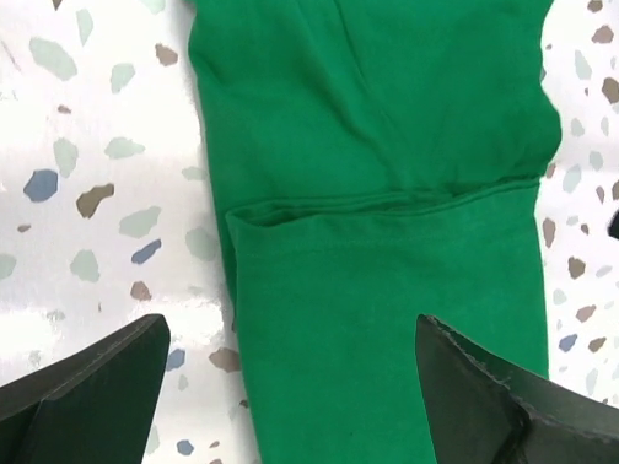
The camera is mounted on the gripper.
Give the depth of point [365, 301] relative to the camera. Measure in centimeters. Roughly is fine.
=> Around 26 centimeters.
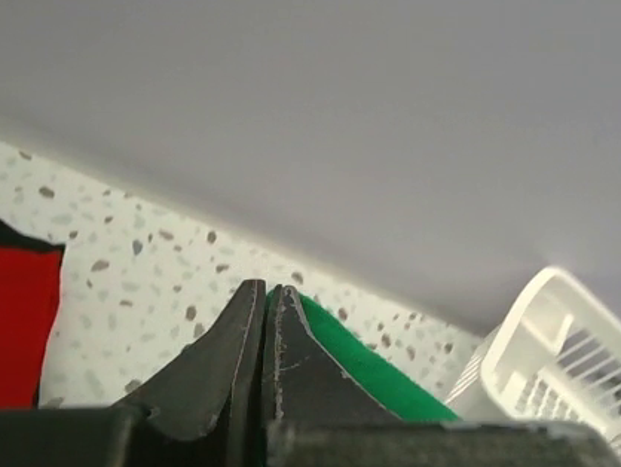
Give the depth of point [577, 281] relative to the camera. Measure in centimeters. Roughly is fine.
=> Around 84 centimeters.
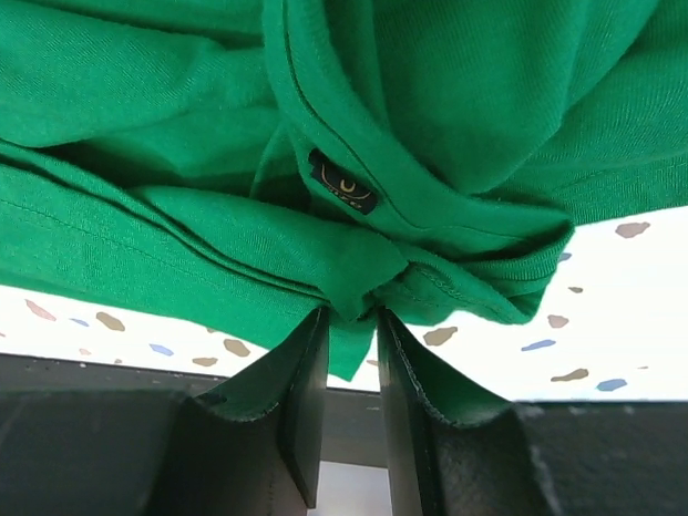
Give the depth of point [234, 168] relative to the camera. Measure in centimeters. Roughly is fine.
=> Around 14 centimeters.
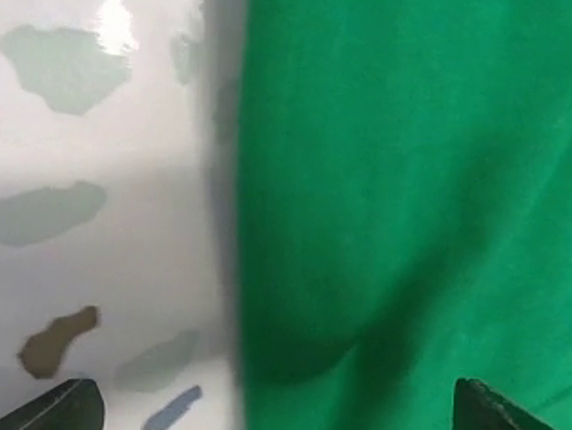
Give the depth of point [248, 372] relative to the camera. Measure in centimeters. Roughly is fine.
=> Around 16 centimeters.
